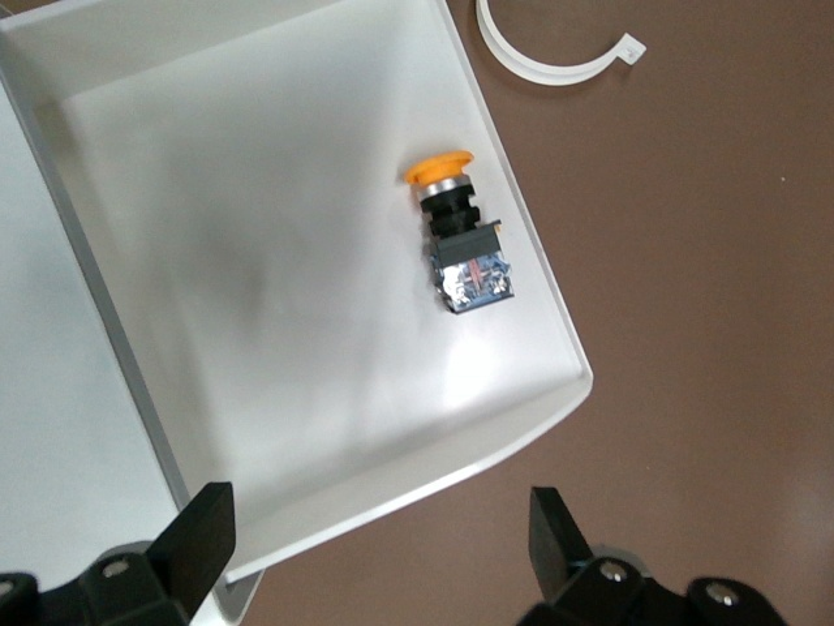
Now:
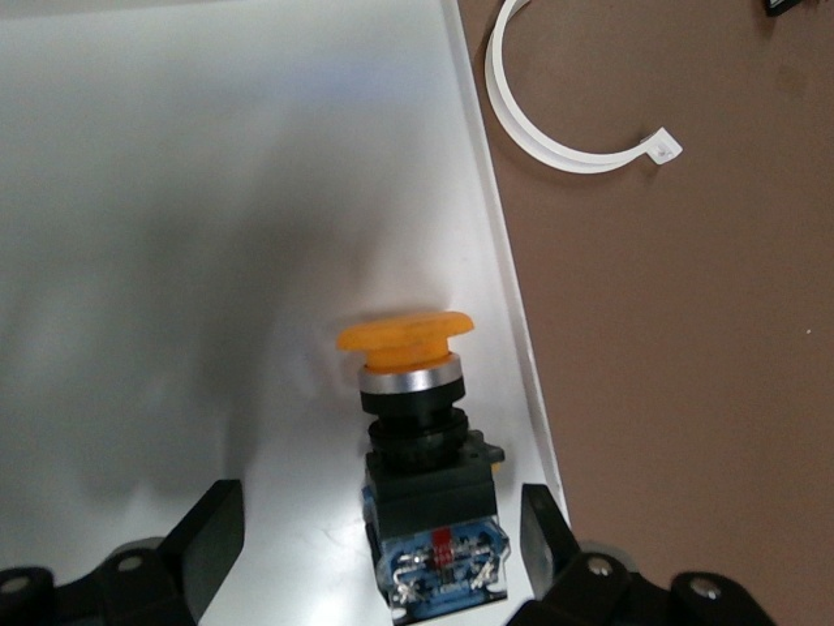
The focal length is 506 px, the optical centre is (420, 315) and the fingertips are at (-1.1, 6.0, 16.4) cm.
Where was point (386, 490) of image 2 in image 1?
[440, 244]
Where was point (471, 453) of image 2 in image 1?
[482, 224]
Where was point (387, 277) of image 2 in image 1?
[424, 146]
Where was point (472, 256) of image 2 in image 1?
[471, 128]
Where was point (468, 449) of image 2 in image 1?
[481, 223]
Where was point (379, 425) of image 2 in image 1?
[432, 217]
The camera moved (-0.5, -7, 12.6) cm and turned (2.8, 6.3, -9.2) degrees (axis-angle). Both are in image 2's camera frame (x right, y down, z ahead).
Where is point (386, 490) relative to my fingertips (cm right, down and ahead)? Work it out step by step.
Same point in image 1: (440, 244)
Lens distortion: small
Without the rotation = (440, 244) rotated by (-2.8, -6.3, 9.2) degrees = (394, 269)
Shift in y = 269 − 490 = -221 px
Pixels from centre = 269 − 315 = -46 px
Depth = (focal length × move down − pixels from centre × move ahead) ÷ shift = (506 × (-7) − (-46) × 12.6) ÷ (-221) = (-3542 − (-579.6)) ÷ (-221) = -2962.4 ÷ (-221) = 13.4 cm
Right of the camera = (x − centre x) × depth ÷ focal length = (386 − 420) × 13.4 ÷ 506 = -0.9 cm
Down from the camera = (y − centre y) × depth ÷ focal length = (490 − 315) × 13.4 ÷ 506 = 4.6 cm
Offset = (right, down, depth) − fingertips = (-0.9, 4.6, 13.4) − (-1.1, 6.0, 16.4) = (0.2, -1.4, -3.0) cm
Is that point where the fingertips would close? maybe
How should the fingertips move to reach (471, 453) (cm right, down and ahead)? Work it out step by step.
Same point in image 1: (482, 224)
Lens distortion: small
Without the rotation = (482, 224) rotated by (-2.8, -6.3, 9.2) degrees = (438, 256)
Shift in y = 256 − 453 = -197 px
Pixels from centre = 256 − 315 = -59 px
Depth = (focal length × move down − pixels from centre × move ahead) ÷ shift = (506 × (-7) − (-59) × 12.6) ÷ (-197) = (-3542 − (-743.4)) ÷ (-197) = -2798.6 ÷ (-197) = 14.2 cm
Right of the camera = (x − centre x) × depth ÷ focal length = (471 − 420) × 14.2 ÷ 506 = 1.4 cm
Down from the camera = (y − centre y) × depth ÷ focal length = (453 − 315) × 14.2 ÷ 506 = 3.9 cm
Offset = (right, down, depth) − fingertips = (1.4, 3.9, 14.2) − (-1.1, 6.0, 16.4) = (2.5, -2.1, -2.2) cm
Is that point where the fingertips would close? no
